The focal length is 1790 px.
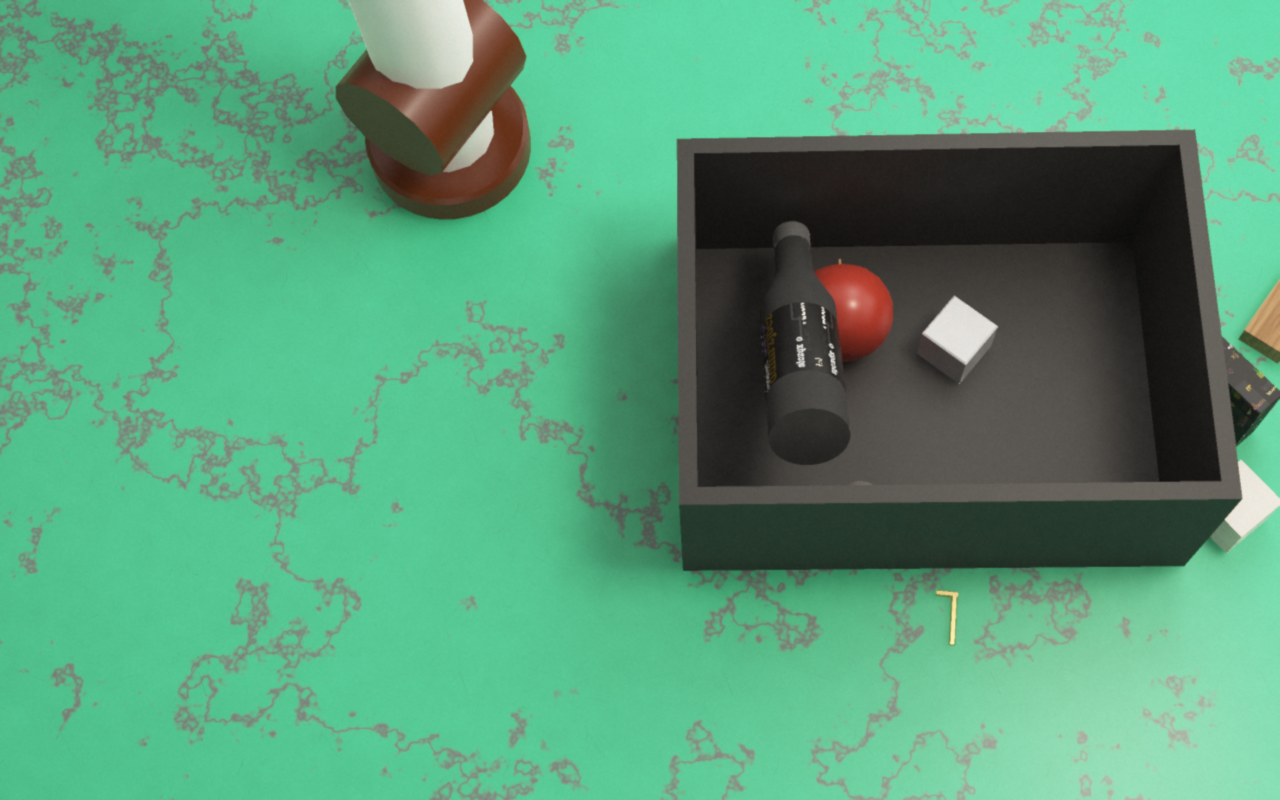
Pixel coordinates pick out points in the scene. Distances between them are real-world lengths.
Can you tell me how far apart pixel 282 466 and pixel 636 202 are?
0.38 metres

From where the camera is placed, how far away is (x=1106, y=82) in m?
1.59

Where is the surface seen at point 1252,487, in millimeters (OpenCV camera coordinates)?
(480, 69, 1403)

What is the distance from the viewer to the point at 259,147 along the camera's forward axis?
1602 millimetres

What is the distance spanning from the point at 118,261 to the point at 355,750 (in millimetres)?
488

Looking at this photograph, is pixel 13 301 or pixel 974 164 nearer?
pixel 974 164

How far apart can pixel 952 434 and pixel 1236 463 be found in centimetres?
25.8

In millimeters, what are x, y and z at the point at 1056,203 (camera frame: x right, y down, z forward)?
(341, -161, 1466)

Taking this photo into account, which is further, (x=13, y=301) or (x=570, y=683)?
(x=13, y=301)

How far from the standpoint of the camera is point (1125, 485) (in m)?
1.28

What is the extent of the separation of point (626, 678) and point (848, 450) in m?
0.26

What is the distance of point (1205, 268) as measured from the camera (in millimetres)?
1337

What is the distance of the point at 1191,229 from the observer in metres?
1.35

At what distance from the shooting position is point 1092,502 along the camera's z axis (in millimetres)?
1278

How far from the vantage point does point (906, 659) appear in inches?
55.47

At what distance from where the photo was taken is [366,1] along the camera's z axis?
4.334 ft

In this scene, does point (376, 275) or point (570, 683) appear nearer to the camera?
point (570, 683)
